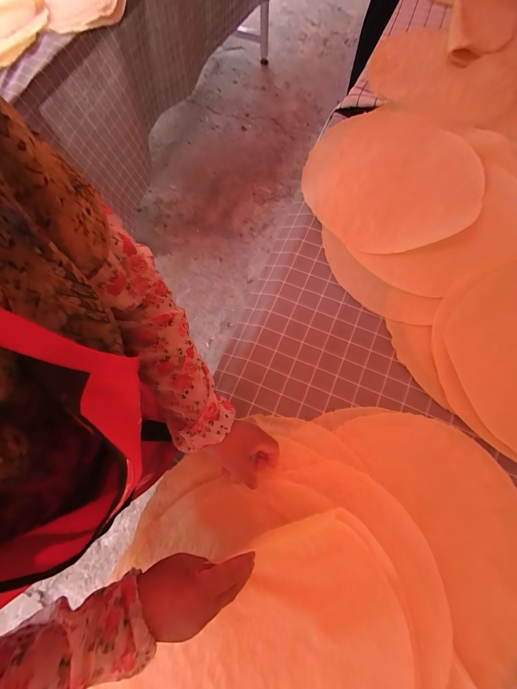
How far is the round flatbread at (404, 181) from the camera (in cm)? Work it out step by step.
Opposite edges: (301, 181), (484, 181)
Physical size ≈ 38.2 cm
Size in pixels = 484 − 301 = 183 px
Focal length ≈ 280 px
Distance = focal length × physical size / size in pixels = 280 × 38.2 / 183 = 58.4 cm
